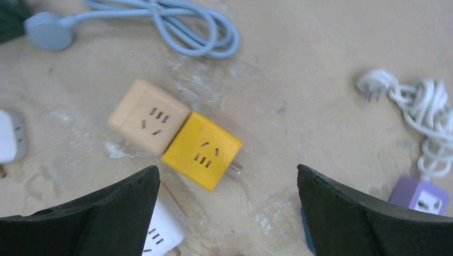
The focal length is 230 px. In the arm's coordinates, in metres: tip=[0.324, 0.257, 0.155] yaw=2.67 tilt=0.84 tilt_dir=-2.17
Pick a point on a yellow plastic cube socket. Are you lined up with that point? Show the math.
Yellow plastic cube socket: at (203, 149)
Going straight down, the gripper lands at: (216, 159)
Error right in the image ≈ -0.012 m
Error up in the image ≈ 0.010 m
Image right, in the arm's axes = (cos(yaw), sin(yaw)) = (cos(2.67), sin(2.67)) = (-0.891, 0.454)
Image up, in the arm's axes = (-sin(yaw), cos(yaw)) = (-0.454, -0.891)
Move = error right × image right + error up × image up = -0.012 × (-0.891, 0.454) + 0.010 × (-0.454, -0.891) = (0.006, -0.014) m
New position = tip + move = (0.324, 0.257) + (0.006, -0.014) = (0.330, 0.243) m
Distance to move = √(0.006² + (-0.014)²) = 0.015 m
Lined up (within 0.02 m)? 0.015 < 0.02, so yes
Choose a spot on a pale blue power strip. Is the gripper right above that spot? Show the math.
Pale blue power strip: at (49, 26)
Going straight down, the gripper lands at: (216, 159)
Error right in the image ≈ -0.164 m
Error up in the image ≈ 0.131 m
Image right, in the arm's axes = (cos(yaw), sin(yaw)) = (cos(2.67), sin(2.67)) = (-0.891, 0.454)
Image up, in the arm's axes = (-sin(yaw), cos(yaw)) = (-0.454, -0.891)
Move = error right × image right + error up × image up = -0.164 × (-0.891, 0.454) + 0.131 × (-0.454, -0.891) = (0.087, -0.191) m
New position = tip + move = (0.324, 0.257) + (0.087, -0.191) = (0.411, 0.066) m
Distance to move = √(0.087² + (-0.191)²) = 0.210 m
Lined up (within 0.02 m)? 0.210 ≥ 0.02, so no
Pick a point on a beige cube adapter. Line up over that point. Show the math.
Beige cube adapter: at (150, 114)
Going straight down, the gripper lands at: (216, 159)
Error right in the image ≈ -0.060 m
Error up in the image ≈ 0.041 m
Image right, in the arm's axes = (cos(yaw), sin(yaw)) = (cos(2.67), sin(2.67)) = (-0.891, 0.454)
Image up, in the arm's axes = (-sin(yaw), cos(yaw)) = (-0.454, -0.891)
Move = error right × image right + error up × image up = -0.060 × (-0.891, 0.454) + 0.041 × (-0.454, -0.891) = (0.035, -0.064) m
New position = tip + move = (0.324, 0.257) + (0.035, -0.064) = (0.359, 0.193) m
Distance to move = √(0.035² + (-0.064)²) = 0.073 m
Lined up to begin with (within 0.02 m)? 0.073 ≥ 0.02, so no
